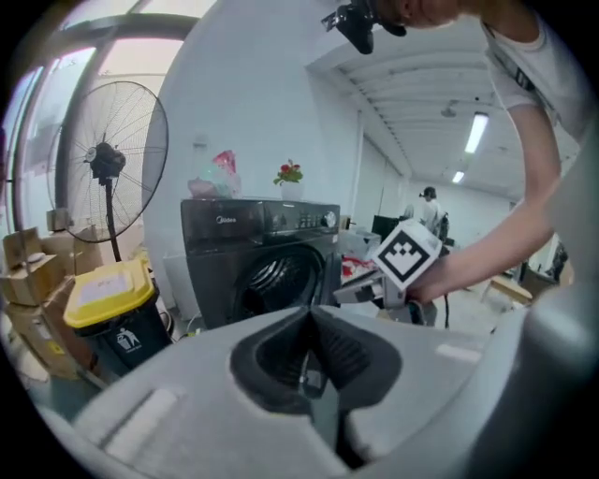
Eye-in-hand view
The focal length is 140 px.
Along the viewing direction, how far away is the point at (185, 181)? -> 28.6 inches.
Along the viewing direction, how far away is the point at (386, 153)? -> 110.4 inches.
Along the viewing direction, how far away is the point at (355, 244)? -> 64.6 inches.
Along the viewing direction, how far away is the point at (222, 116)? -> 28.2 inches.
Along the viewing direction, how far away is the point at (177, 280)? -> 27.6 inches.
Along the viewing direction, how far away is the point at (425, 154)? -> 104.9 inches.
